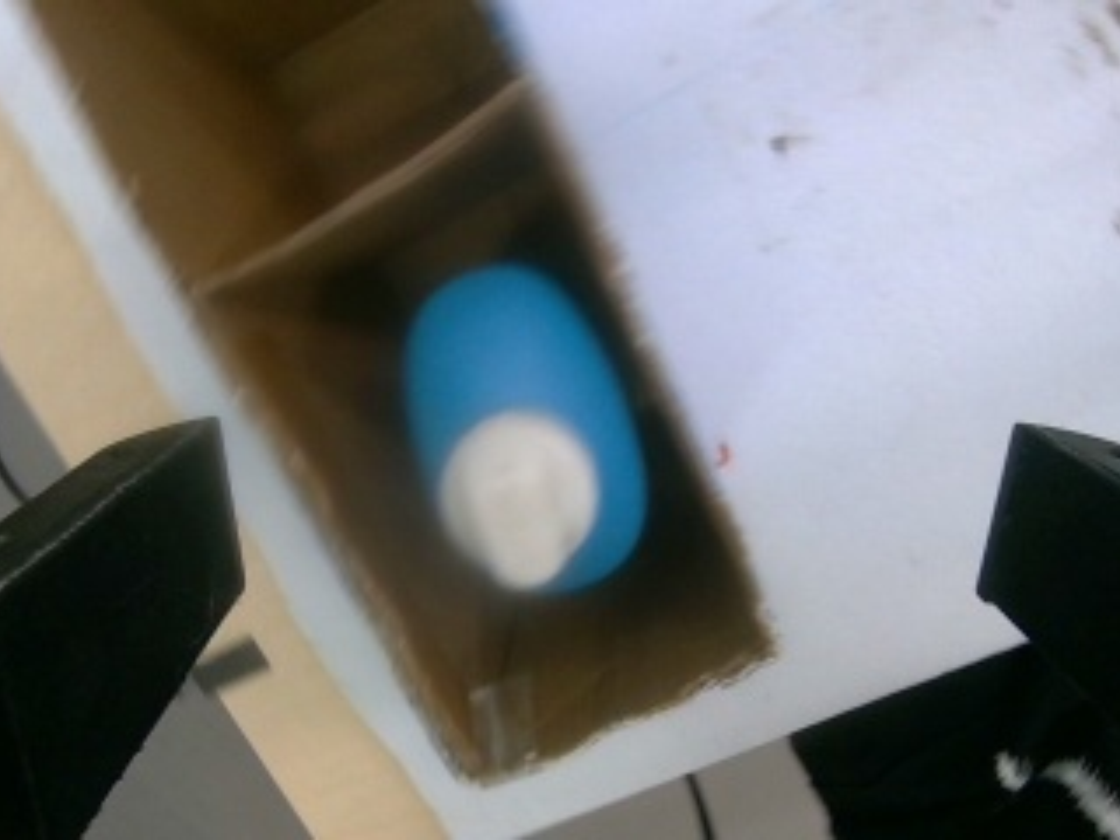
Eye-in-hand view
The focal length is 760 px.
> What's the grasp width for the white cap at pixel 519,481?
I'd say 3.3 cm.
